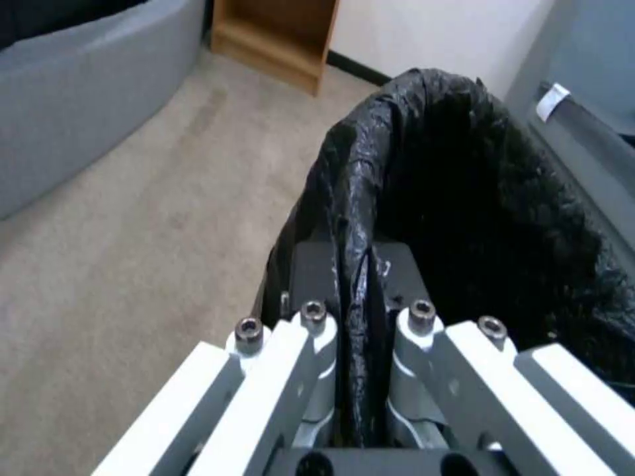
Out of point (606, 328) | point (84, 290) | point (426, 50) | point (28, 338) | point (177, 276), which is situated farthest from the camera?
point (426, 50)

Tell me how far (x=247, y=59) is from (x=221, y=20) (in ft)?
0.422

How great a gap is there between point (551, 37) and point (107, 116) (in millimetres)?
1509

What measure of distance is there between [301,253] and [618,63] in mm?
1632

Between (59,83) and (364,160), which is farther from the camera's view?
(59,83)

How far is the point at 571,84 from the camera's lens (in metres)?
1.237

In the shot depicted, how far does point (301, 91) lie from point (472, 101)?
107.2 cm

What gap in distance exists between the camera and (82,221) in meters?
0.558

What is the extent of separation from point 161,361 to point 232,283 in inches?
6.18

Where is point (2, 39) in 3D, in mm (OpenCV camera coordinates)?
(-448, -210, 455)

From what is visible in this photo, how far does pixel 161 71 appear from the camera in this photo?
0.783 m

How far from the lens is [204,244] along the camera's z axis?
24.25 inches

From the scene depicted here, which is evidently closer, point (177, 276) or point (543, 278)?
point (543, 278)

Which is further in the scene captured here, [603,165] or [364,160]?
[603,165]

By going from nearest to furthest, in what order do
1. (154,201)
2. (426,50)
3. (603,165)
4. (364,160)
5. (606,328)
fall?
(364,160) < (606,328) < (154,201) < (603,165) < (426,50)

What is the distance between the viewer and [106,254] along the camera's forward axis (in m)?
0.536

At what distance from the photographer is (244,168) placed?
0.800 m

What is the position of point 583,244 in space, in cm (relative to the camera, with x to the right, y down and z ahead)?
(16.2, 0.4, 19.7)

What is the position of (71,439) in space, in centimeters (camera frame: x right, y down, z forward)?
(-29.3, 18.0, 37.8)

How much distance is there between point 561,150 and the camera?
1025mm

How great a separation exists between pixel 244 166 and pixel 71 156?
0.347 m

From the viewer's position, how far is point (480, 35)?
1348mm

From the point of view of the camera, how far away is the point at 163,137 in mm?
765
